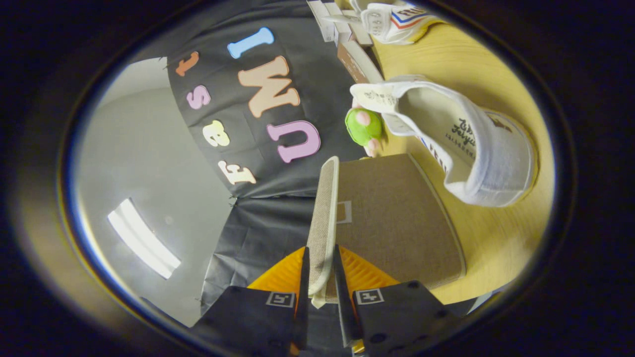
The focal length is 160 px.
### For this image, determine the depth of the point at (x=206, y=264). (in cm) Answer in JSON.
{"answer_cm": 109.4}

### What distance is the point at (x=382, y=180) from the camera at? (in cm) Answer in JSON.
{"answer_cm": 22.2}

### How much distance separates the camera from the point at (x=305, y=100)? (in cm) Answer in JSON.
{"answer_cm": 78.0}

